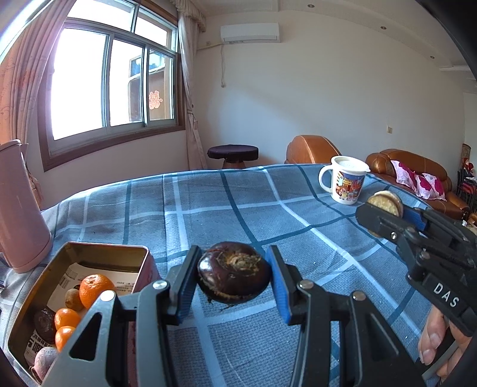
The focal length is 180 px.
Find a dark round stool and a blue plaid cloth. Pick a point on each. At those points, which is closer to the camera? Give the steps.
Dark round stool: at (234, 155), depth ≈ 197.2 cm
Blue plaid cloth: at (242, 344), depth ≈ 12.8 cm
Comparison: 12.8 < 197.2
Closer: blue plaid cloth
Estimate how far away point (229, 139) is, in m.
2.417
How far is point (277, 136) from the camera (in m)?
2.259
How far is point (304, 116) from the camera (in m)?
2.054
